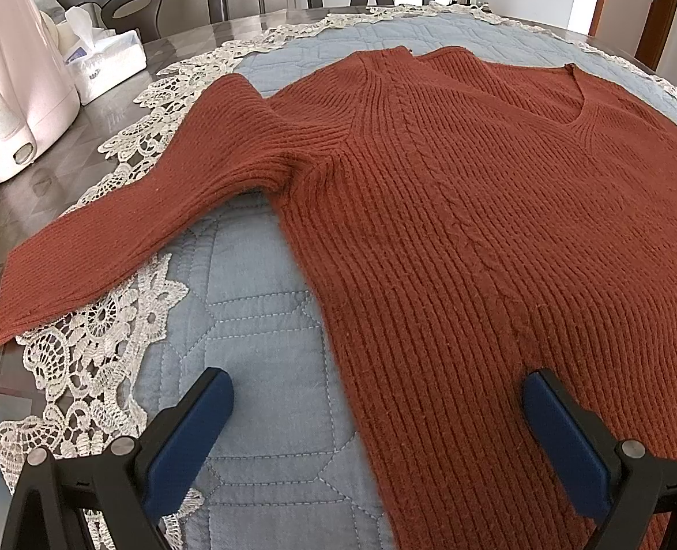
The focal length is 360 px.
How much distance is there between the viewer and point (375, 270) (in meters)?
0.126

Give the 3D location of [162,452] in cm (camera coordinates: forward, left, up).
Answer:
(6.8, 4.2, -4.1)

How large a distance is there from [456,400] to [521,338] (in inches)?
1.22

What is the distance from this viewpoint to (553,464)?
74 mm

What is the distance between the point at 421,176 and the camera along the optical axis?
0.154 metres

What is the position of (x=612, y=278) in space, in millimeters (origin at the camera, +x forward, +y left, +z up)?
(112, -110, -2)

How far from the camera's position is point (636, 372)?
9.1cm

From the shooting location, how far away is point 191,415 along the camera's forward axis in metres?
0.083

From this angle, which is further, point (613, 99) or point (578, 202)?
point (613, 99)

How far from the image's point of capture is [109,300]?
0.140 metres

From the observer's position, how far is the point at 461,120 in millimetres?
187

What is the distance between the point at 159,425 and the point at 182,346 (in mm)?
51

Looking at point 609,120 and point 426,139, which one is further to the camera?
point 609,120

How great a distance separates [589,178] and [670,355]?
10.8cm

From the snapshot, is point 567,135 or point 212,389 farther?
point 567,135

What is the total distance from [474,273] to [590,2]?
2.539 metres

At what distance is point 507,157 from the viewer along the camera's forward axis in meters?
0.165

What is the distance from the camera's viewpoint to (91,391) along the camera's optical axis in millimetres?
115

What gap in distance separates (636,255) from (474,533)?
13.4 centimetres

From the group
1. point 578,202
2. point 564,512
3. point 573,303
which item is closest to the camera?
point 564,512

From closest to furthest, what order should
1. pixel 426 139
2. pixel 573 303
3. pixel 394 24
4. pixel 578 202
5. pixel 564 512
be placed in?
pixel 564 512
pixel 573 303
pixel 578 202
pixel 426 139
pixel 394 24

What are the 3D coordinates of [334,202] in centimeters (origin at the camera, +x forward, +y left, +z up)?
(14.5, 0.2, 3.0)

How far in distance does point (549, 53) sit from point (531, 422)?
418 mm
